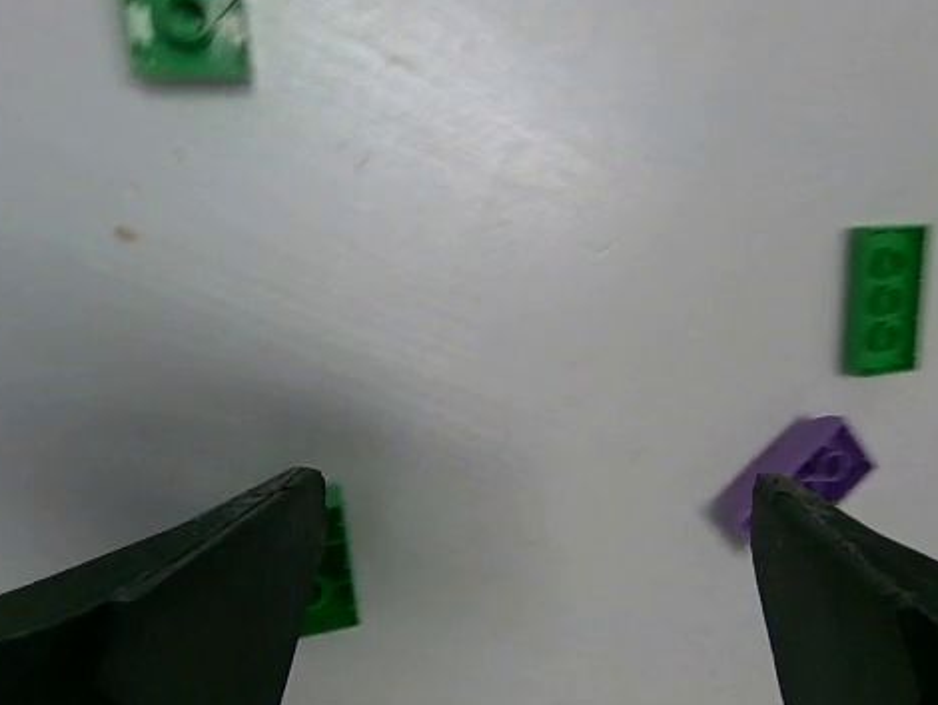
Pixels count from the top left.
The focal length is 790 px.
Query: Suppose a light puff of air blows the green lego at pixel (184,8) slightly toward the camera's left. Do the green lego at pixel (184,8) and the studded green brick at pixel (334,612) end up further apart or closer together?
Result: Further apart.
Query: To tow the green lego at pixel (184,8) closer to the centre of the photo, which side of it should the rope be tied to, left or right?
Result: Right.
